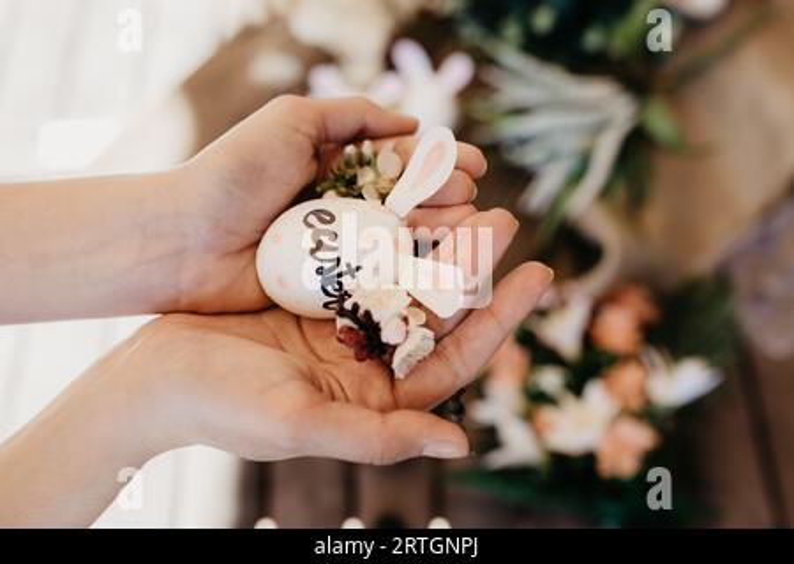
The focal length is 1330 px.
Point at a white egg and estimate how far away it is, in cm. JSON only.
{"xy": [327, 251], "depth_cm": 53.0}
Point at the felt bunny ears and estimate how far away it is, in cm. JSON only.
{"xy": [410, 196], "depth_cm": 54.7}
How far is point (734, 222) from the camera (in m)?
0.748
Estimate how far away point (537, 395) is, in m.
0.700
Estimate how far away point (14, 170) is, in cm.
73.2
